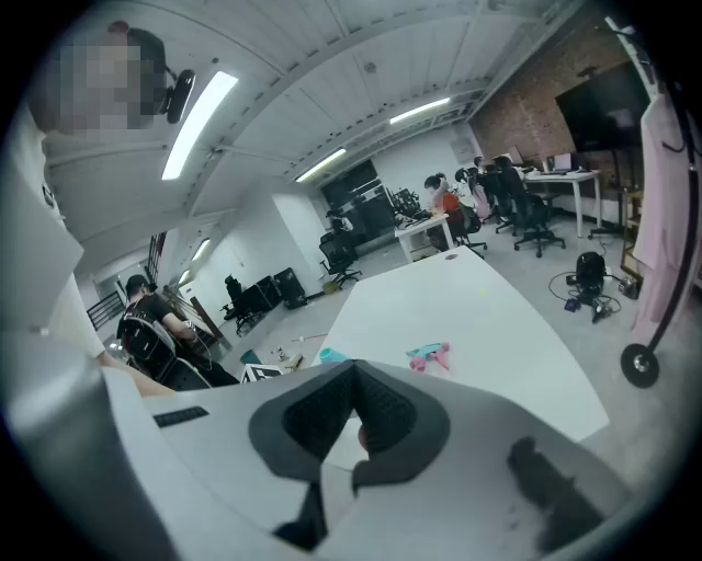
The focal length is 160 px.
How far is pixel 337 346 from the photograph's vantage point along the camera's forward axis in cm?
51.4

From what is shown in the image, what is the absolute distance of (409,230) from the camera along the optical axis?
1.747 metres

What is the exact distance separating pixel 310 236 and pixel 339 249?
0.816 metres

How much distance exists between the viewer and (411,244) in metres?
2.817

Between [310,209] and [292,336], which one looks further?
[310,209]

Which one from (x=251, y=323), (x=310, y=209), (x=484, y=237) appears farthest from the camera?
(x=310, y=209)

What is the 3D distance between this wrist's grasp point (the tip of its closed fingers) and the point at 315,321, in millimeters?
2758

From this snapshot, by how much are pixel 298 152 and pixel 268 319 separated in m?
3.622

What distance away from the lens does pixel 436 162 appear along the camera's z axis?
148.83 inches

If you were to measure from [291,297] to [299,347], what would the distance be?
1.940 metres

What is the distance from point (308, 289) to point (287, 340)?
148.7cm

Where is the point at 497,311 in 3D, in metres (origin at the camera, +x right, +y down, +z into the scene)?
(0.342, 0.074, 0.322)

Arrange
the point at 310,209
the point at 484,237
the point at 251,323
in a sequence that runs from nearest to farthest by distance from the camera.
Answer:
the point at 484,237 < the point at 251,323 < the point at 310,209

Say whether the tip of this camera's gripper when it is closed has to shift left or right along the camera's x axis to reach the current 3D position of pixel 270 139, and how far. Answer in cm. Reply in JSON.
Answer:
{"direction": "left", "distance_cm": 133.9}

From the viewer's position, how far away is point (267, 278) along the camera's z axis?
12.491ft

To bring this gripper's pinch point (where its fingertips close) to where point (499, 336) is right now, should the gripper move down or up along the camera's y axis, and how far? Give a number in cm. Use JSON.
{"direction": "down", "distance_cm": 6.4}

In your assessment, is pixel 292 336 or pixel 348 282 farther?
pixel 348 282

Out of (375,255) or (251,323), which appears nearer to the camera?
(251,323)

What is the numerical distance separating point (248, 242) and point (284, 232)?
1092mm

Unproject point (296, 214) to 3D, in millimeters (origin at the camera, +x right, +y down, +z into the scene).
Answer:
(-1353, -1547, 3567)

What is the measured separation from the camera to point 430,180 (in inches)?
71.43

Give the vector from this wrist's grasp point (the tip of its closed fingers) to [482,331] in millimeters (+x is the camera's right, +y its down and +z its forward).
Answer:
(288, 60, 200)

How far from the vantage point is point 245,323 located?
3.540m

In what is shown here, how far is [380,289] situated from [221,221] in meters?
4.688

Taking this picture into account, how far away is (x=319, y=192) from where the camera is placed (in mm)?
4808

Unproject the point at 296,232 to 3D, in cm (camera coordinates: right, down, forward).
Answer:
(-127.1, -104.7, 341.8)

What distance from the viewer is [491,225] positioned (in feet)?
8.621
